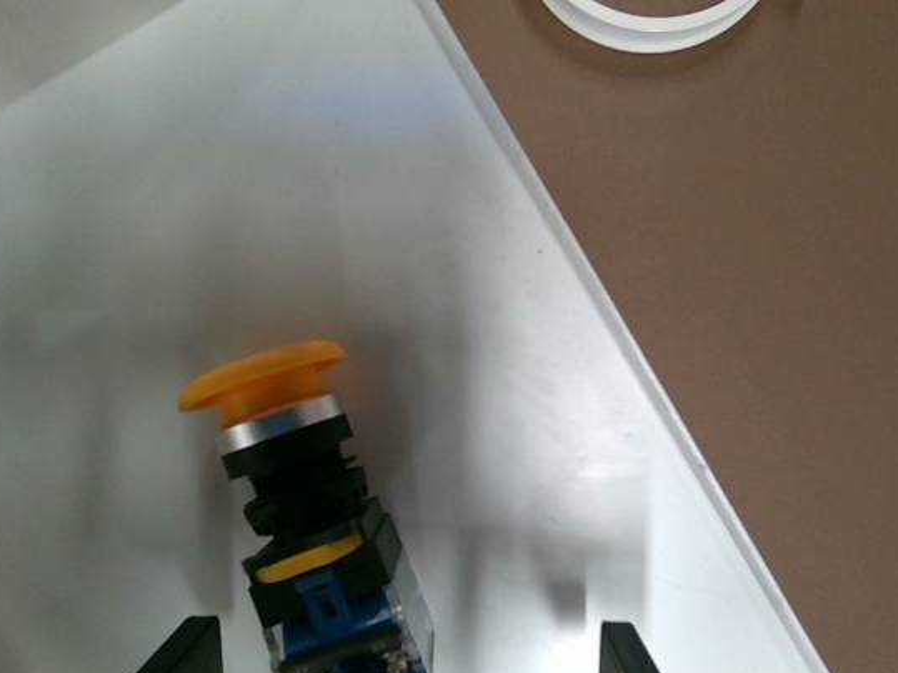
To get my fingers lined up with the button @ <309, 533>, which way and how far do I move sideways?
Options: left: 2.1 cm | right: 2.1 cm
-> left: 2.1 cm
